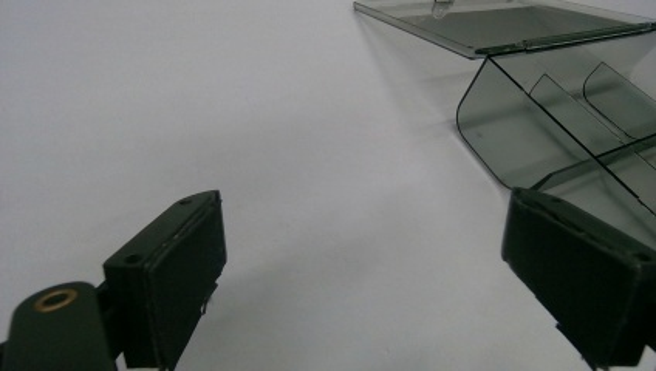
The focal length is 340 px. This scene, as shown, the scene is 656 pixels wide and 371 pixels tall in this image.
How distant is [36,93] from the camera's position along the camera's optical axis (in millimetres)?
154

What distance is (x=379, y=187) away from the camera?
157mm

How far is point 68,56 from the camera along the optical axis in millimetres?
170

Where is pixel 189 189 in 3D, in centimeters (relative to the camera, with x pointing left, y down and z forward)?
(5.7, 0.2, 13.9)

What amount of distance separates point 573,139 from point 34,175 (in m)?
0.213

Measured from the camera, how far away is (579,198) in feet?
0.450

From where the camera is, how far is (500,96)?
156mm

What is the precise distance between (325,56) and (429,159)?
93mm

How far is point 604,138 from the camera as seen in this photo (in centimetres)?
20.9

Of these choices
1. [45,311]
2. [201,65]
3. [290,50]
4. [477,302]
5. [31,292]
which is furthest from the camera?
[290,50]

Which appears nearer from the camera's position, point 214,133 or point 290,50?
point 214,133

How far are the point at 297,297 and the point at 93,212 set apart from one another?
0.275ft

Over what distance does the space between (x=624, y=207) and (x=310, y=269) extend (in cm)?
11.8

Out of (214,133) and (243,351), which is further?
(214,133)

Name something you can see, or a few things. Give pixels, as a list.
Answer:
- compartment box [557,99]

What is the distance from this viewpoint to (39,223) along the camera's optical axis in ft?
0.395

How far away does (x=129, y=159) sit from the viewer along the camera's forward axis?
0.142m

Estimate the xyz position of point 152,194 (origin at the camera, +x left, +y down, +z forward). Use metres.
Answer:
(0.070, 0.004, 0.135)
